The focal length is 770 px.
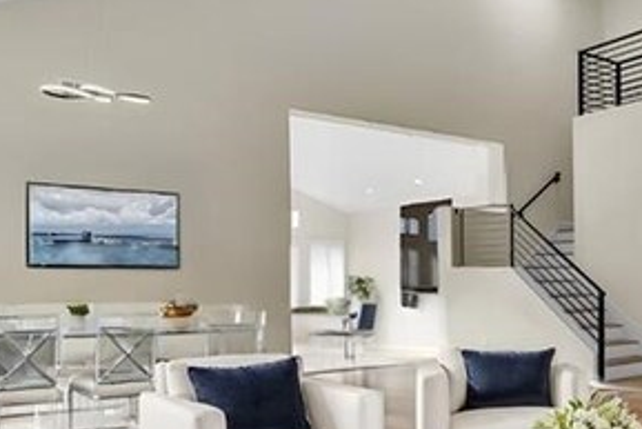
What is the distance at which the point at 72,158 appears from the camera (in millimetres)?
7864

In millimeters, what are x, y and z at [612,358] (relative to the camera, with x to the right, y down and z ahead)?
(3219, 1590, 8098)

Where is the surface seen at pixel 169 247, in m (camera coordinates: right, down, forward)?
(-1.49, 0.36, 8.24)

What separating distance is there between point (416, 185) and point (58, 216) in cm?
642

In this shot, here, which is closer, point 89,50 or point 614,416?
point 614,416

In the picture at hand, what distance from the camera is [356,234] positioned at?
49.1ft

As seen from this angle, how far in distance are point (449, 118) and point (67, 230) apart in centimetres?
483

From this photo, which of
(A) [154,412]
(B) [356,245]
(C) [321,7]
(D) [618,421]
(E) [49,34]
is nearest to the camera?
(D) [618,421]

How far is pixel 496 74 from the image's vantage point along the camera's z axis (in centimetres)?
1053

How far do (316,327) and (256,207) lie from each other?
6.26 metres

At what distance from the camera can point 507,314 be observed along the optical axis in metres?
9.06

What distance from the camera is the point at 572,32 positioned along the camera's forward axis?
11.4 m

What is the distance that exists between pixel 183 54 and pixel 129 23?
0.57m

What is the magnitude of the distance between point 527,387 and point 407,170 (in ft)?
29.1

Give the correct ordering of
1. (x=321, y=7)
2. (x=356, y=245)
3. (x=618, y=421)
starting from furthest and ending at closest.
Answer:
(x=356, y=245)
(x=321, y=7)
(x=618, y=421)

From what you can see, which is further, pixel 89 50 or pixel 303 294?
pixel 303 294

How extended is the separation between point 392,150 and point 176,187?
15.3 ft

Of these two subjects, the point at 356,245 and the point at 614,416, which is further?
the point at 356,245

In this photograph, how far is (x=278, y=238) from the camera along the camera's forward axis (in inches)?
347

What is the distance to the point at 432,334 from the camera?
11.5 m

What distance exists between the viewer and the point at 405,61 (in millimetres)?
9818

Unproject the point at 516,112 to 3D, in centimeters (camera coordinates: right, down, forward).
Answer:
(273, -142, 1065)

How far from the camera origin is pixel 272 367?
347 cm
